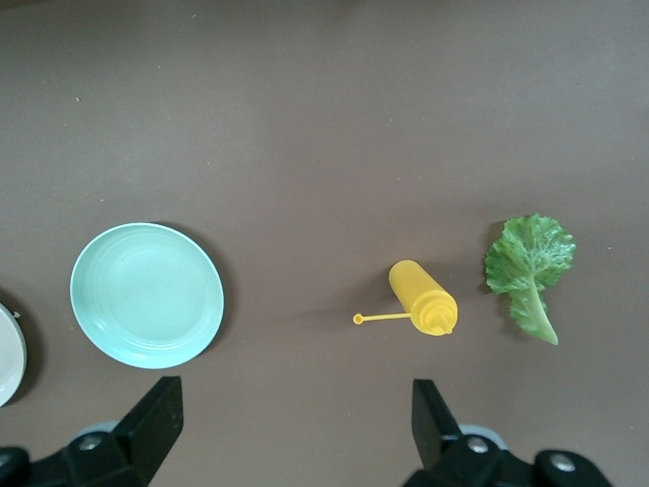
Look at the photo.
Determine the vector, in centimetres, from the camera's origin to the yellow squeeze bottle, with components along x right, y up, z backward. Answer: (10.3, -6.3, -38.5)
the fingertips are the origin. camera axes are x right, y up, z backward. where is the lettuce leaf, in centimetres? Answer: (27.3, 4.1, -34.3)
